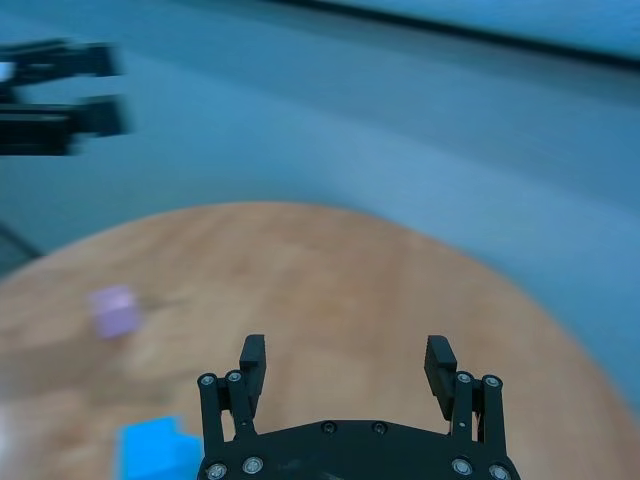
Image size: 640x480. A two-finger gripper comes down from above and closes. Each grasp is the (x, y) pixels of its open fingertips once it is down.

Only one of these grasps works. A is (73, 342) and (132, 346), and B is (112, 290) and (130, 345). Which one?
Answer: B

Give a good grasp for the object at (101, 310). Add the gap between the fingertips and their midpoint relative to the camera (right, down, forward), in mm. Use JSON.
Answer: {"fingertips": [[83, 327], [145, 308]], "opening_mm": 52, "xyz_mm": [-183, 68, 352]}

